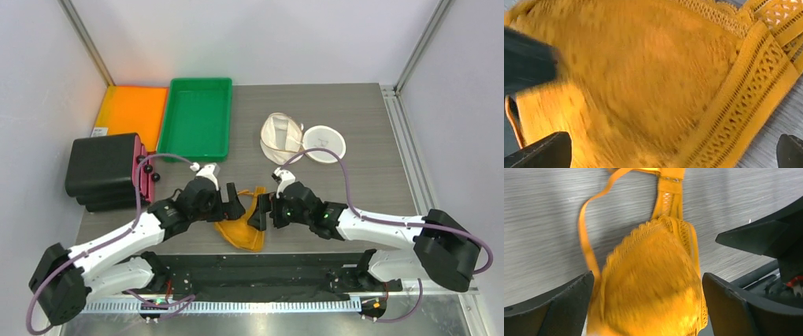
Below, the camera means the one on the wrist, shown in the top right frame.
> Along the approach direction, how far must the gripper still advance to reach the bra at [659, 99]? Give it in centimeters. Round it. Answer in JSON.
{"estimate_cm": 3}
